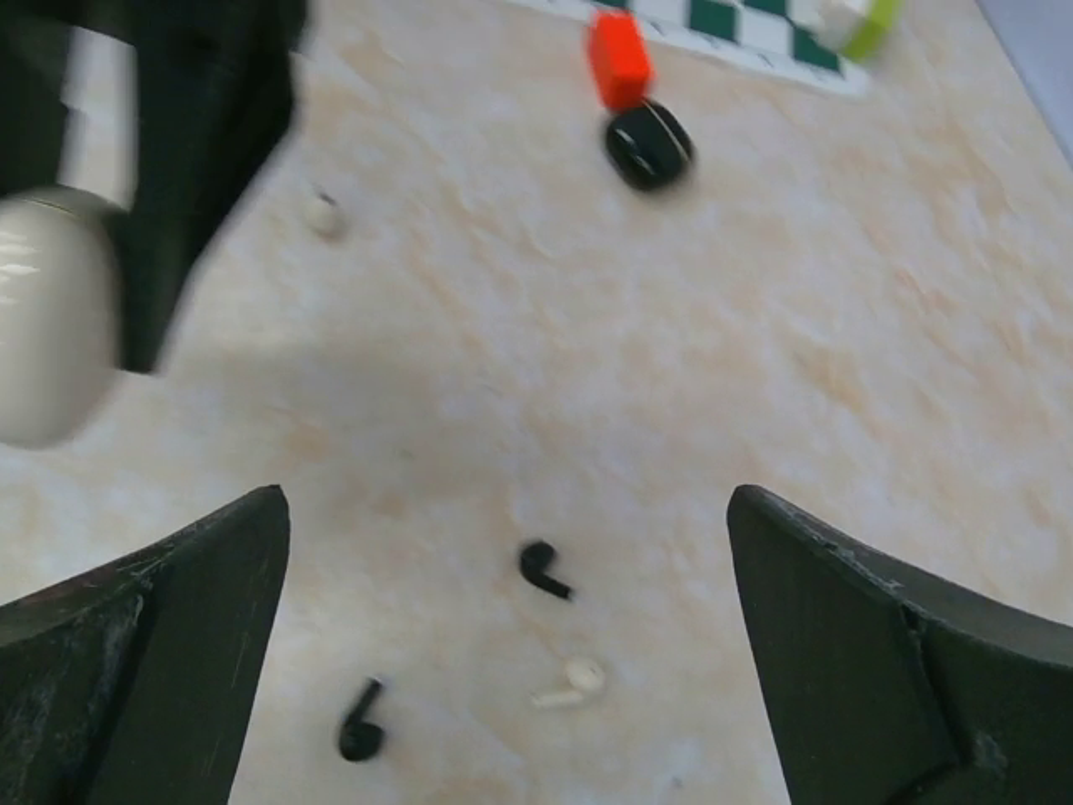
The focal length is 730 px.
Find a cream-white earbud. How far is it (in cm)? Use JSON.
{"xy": [39, 269], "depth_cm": 13.5}
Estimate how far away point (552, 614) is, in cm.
31.9
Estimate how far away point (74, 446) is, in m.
0.306
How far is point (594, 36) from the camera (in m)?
0.424
